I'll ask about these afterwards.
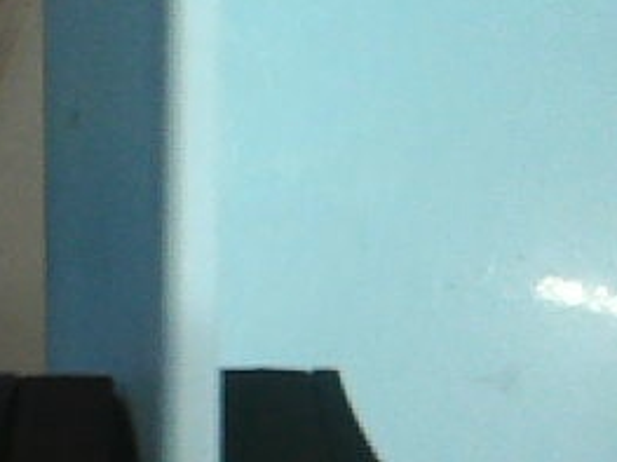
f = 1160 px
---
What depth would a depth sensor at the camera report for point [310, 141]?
About 23.3 cm
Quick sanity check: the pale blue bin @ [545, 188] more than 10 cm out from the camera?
Yep
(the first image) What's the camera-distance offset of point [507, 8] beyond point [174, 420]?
About 14.2 cm
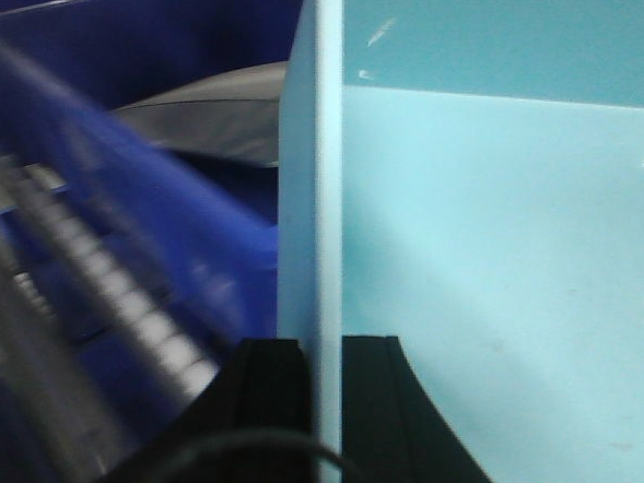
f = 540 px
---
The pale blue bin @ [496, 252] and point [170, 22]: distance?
About 60.1 cm
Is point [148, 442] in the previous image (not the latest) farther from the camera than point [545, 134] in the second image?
Nope
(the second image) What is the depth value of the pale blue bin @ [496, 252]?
About 20.0 cm
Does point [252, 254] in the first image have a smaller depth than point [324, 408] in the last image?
Nope
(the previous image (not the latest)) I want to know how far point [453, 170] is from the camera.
About 23.2 cm
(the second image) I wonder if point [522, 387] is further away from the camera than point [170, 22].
Nope
